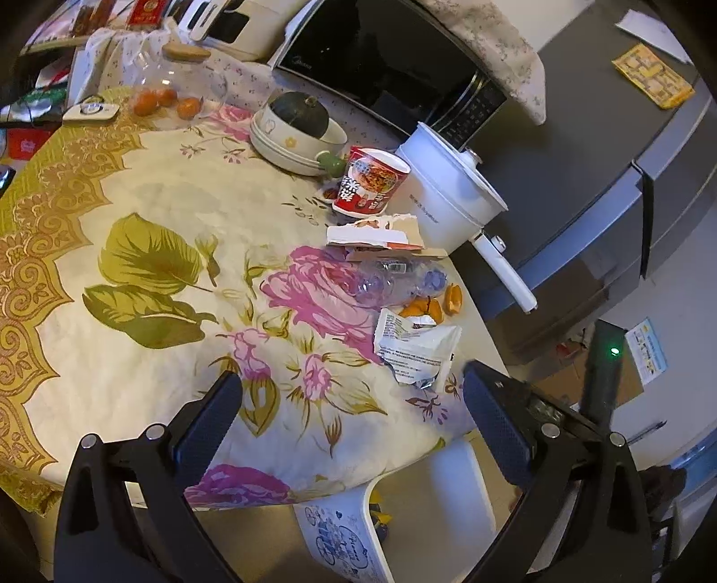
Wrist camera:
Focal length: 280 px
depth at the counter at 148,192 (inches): 8.7
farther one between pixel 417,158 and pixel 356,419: pixel 417,158
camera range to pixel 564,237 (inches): 18.4
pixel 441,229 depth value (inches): 17.4
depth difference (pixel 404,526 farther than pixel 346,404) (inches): 6.8
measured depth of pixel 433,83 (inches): 16.5
